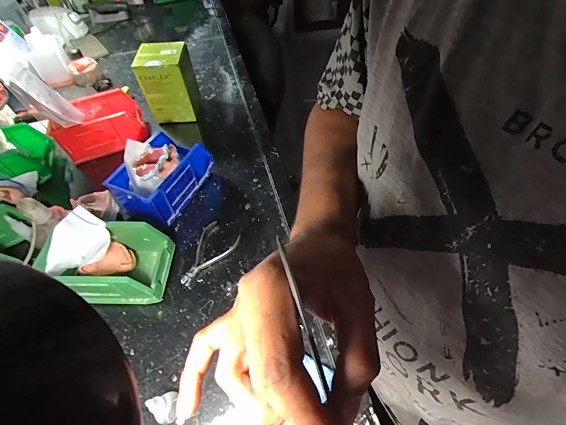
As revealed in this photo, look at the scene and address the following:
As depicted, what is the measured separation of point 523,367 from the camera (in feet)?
0.581

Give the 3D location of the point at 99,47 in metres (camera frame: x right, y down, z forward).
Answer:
(-0.544, -0.488, 0.931)

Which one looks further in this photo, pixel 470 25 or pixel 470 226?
pixel 470 226

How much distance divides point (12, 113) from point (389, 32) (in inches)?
35.57

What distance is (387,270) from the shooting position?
0.250 meters

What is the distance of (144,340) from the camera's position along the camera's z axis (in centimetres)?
45.9

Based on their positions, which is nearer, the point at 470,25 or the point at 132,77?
the point at 470,25

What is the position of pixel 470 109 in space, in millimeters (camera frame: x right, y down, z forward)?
(96, -53, 161)

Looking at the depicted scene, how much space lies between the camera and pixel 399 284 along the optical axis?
243 millimetres

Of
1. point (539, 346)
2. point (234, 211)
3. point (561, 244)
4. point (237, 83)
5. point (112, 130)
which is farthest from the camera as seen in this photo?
point (237, 83)

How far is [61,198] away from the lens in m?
0.689

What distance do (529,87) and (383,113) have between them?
9.3 centimetres

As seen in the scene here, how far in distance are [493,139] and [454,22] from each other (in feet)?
0.205

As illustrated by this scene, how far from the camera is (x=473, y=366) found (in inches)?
8.20

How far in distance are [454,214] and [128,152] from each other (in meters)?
0.519

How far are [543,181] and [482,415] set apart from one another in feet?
0.622

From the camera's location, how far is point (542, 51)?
0.132 meters

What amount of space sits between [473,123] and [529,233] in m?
0.062

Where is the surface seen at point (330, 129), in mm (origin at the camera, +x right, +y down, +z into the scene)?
(51, -88, 334)

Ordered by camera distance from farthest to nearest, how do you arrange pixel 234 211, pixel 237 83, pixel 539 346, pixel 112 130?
pixel 237 83 → pixel 112 130 → pixel 234 211 → pixel 539 346

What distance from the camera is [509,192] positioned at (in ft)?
0.520

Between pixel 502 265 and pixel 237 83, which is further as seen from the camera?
pixel 237 83

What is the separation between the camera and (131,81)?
85.8 cm
